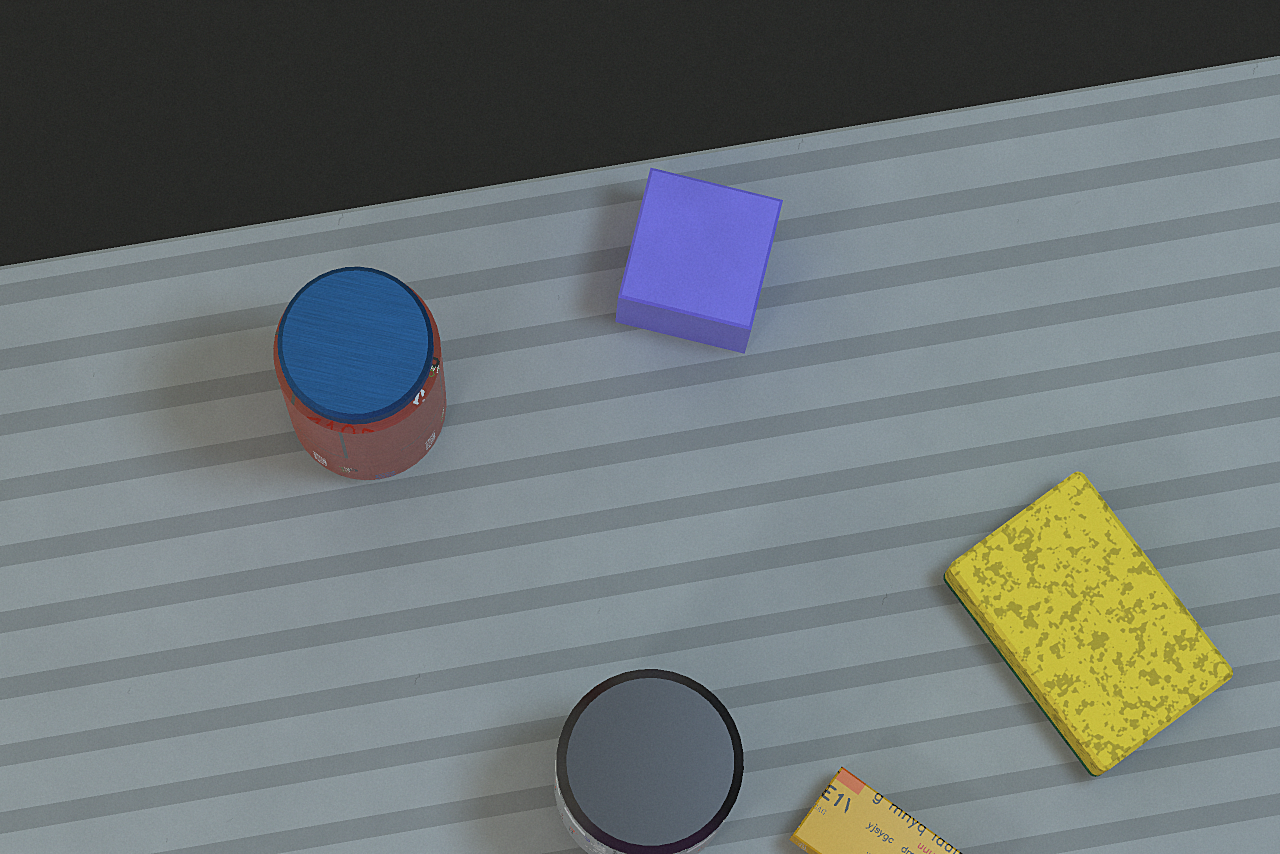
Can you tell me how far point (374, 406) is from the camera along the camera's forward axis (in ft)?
5.54

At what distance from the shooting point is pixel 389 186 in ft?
8.81

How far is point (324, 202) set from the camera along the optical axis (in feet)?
8.80

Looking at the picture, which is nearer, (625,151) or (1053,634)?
(1053,634)

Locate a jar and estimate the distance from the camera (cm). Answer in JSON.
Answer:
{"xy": [361, 372], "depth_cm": 169.2}

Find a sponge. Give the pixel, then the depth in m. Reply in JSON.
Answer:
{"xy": [1087, 624], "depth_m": 1.797}

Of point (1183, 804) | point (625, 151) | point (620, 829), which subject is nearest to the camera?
point (620, 829)

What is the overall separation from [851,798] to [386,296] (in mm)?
291

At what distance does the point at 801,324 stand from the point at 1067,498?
0.14 metres

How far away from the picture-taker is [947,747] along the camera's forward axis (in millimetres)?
1821

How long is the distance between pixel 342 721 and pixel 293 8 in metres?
0.97

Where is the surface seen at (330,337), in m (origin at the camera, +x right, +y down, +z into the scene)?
(-0.121, -0.035, 1.694)

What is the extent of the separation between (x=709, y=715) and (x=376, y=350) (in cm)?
19.4

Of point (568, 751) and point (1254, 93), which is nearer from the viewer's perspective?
point (568, 751)

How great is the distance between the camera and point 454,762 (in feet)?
5.95

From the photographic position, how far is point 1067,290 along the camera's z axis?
185.4cm

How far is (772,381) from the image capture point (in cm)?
184.5

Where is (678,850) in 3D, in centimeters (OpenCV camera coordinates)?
(1.5, 16.6, 170.5)

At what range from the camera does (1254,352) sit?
1852 mm
